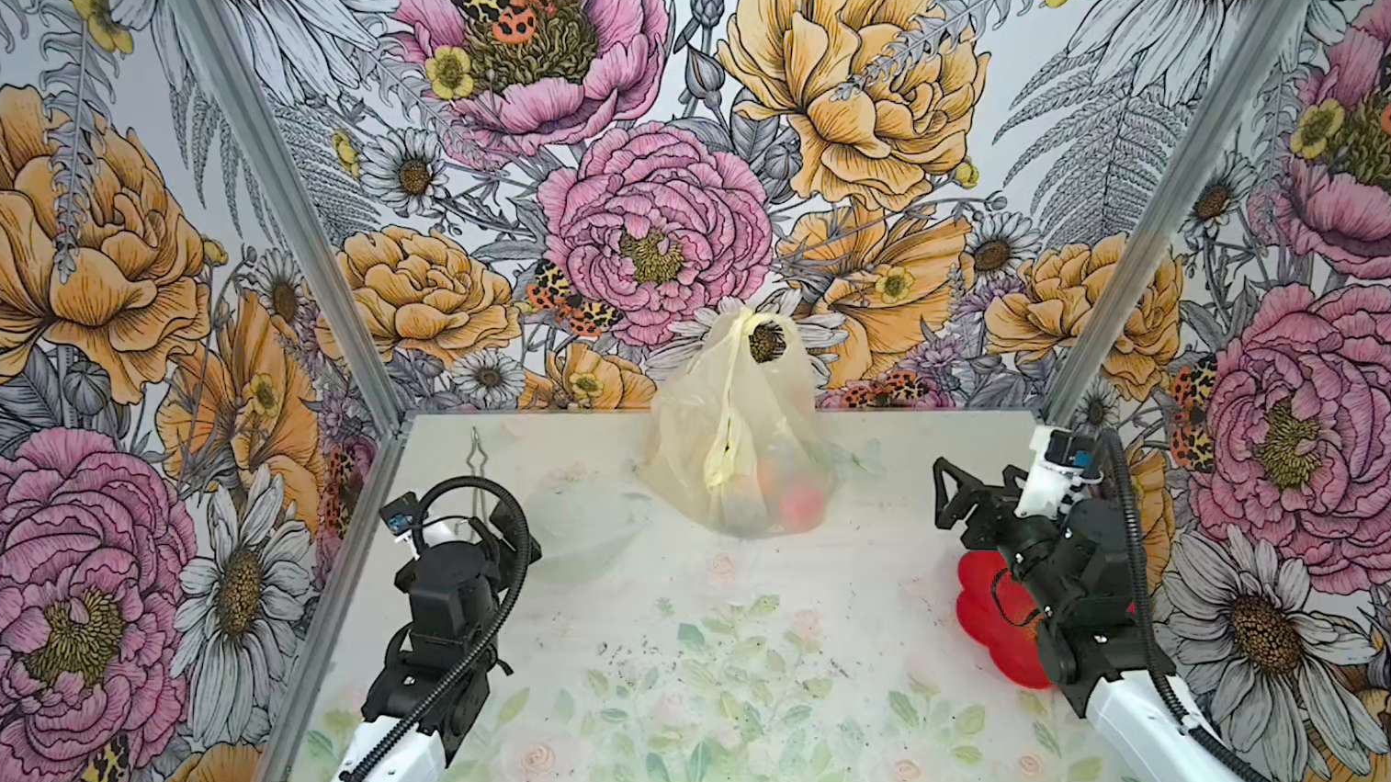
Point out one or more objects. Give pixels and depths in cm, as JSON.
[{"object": "translucent yellowish plastic bag", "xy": [738, 441], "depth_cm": 93.1}]
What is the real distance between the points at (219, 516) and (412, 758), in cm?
49.3
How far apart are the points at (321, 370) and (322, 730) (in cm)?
52.2
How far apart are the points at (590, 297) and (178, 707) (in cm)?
74.5
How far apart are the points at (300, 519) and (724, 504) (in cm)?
61.0
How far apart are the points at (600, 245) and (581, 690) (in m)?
0.633
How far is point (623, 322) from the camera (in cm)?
112.8
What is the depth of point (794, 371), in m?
0.947
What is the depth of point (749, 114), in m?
0.894
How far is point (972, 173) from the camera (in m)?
0.952
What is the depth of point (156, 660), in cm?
73.3
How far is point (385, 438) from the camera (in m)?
1.263
